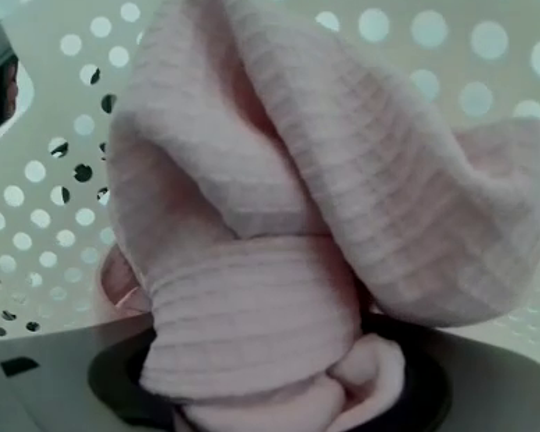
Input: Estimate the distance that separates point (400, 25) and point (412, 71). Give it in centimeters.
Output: The distance is about 7.0 cm.
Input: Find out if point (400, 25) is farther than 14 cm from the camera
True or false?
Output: True
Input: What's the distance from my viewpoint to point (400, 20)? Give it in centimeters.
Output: Point (400, 20) sits about 19.2 cm away.
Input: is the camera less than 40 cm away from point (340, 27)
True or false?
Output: True
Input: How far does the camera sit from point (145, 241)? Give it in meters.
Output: The depth is 0.078 m.
